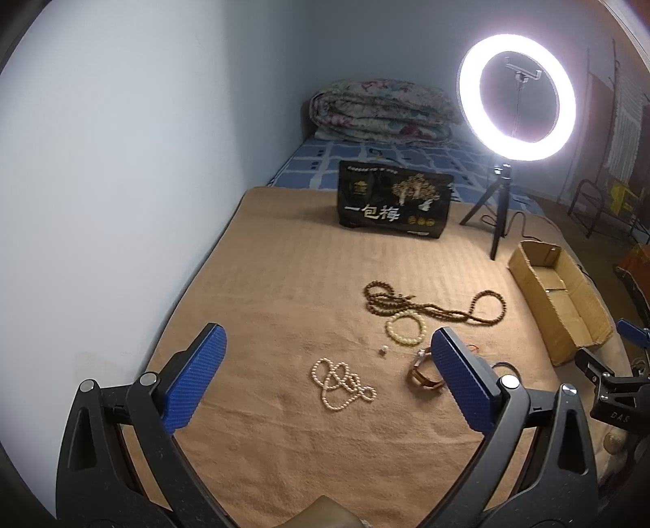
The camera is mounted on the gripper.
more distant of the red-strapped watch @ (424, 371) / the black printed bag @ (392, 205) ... the black printed bag
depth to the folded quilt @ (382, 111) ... 39.9 inches
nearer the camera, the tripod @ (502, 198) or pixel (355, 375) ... pixel (355, 375)
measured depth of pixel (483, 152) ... 47.4 inches
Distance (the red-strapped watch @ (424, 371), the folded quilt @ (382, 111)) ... 43.7 inches
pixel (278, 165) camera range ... 33.8 inches
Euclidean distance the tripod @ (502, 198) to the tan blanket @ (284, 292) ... 18.8 inches
